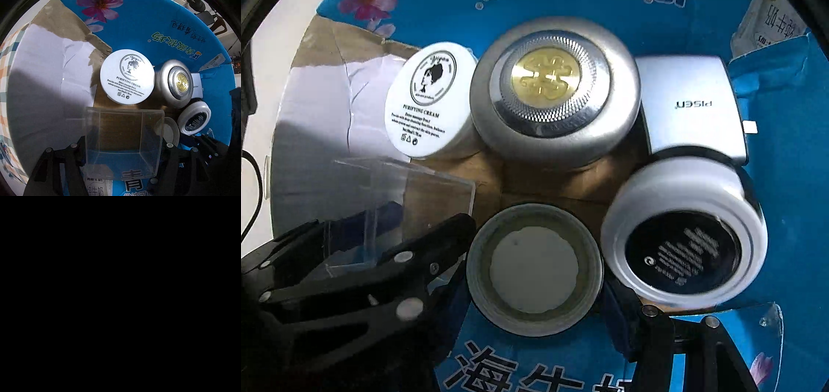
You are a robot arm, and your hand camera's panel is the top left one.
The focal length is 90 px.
**Any idea how far the white cream jar at [128, 79] is from the blue carton at [173, 50]? A rough figure will do.**
9 centimetres.

**The white cream jar at [128, 79] is how far from the camera? A rough figure will do.**
10 centimetres.

**Along the viewing direction, how far away is the blue carton at [173, 50]? A rough figure will do.**
11 centimetres.

**Where along the depth axis is the surface at [157, 95], counting from the camera? A rough figure will do.**
11 centimetres.

**Along the viewing direction, how far away is the surface at [186, 83]? A rough figure will do.**
10 centimetres.

**Work out which of the surface at [44, 115] and the surface at [147, 31] is closer to the camera.**
The surface at [44, 115].

